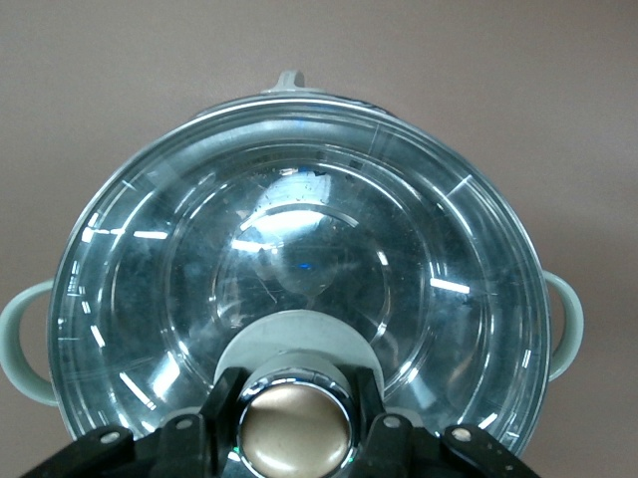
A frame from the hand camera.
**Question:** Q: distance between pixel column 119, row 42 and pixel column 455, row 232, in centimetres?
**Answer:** About 27.5 cm, straight-line.

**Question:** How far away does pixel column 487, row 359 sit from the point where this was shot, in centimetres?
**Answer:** The camera is 20.1 cm from pixel column 487, row 359.

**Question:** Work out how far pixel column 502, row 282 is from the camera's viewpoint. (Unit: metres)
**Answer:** Depth: 0.193 m.

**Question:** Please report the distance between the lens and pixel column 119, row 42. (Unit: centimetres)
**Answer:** The camera is 28.4 cm from pixel column 119, row 42.

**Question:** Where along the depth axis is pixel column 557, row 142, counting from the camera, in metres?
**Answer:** Estimated at 0.308 m.

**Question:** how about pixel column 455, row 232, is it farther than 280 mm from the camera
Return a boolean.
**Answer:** False

